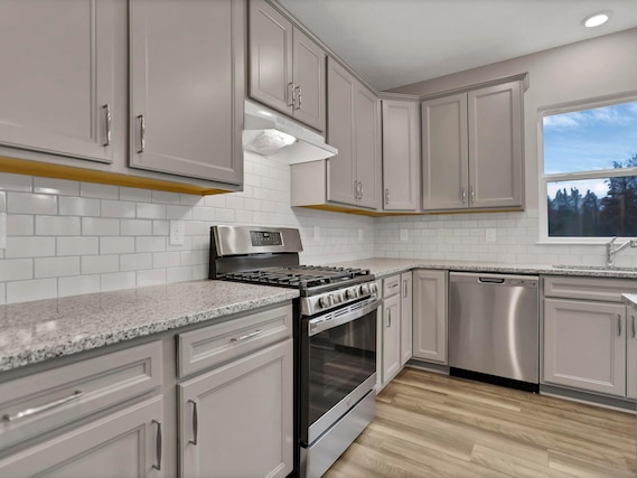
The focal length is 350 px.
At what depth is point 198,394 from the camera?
1149 mm

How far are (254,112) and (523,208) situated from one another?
243 cm

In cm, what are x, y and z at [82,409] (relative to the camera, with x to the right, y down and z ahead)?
(-58, 42, 84)

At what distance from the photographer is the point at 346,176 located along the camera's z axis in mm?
2746

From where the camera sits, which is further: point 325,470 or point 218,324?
point 325,470

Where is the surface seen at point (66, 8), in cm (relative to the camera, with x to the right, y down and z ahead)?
(-80, -73, 109)

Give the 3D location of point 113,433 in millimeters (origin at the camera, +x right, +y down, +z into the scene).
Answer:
(-542, 514, 913)

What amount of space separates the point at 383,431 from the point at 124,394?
1.69 m

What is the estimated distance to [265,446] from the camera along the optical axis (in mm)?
1439

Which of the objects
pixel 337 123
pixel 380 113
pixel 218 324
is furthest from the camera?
pixel 380 113

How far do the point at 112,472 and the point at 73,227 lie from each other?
939mm

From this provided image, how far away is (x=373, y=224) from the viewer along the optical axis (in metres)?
3.92

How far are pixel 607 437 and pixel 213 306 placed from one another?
8.01ft

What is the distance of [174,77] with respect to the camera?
56.1 inches

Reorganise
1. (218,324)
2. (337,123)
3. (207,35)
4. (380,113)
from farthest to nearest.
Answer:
(380,113)
(337,123)
(207,35)
(218,324)

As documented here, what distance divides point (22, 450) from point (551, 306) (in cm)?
299

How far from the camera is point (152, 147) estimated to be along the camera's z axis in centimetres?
135

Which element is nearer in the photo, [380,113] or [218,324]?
[218,324]

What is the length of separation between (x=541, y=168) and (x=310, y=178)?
2.13 meters

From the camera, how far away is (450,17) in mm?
2618

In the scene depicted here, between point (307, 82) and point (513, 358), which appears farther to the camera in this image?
point (513, 358)

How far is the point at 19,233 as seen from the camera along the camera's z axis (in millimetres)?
1255

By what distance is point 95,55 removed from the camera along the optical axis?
116 centimetres
